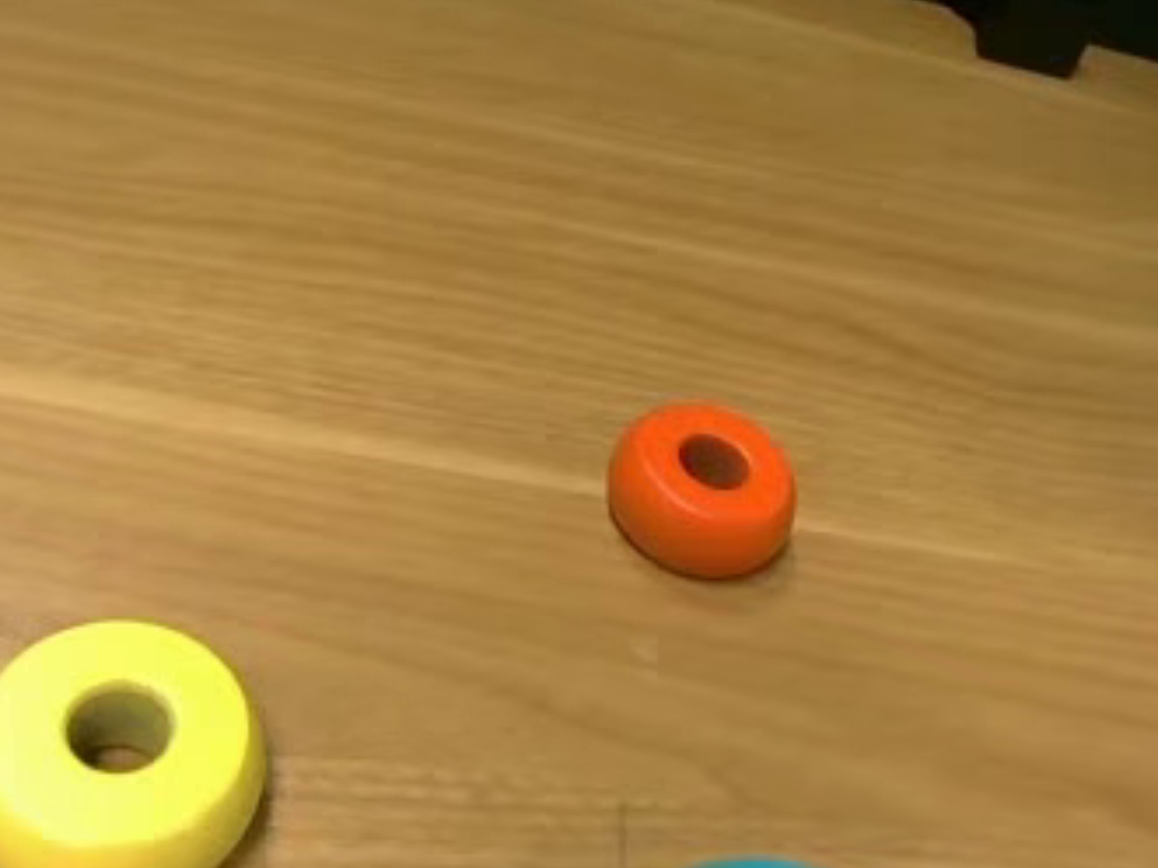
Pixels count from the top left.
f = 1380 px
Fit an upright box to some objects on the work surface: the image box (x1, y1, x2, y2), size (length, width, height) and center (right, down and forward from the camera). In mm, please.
1. orange toy ring: [609, 402, 794, 578], [39, 36, 20], [25, 16, 314] mm

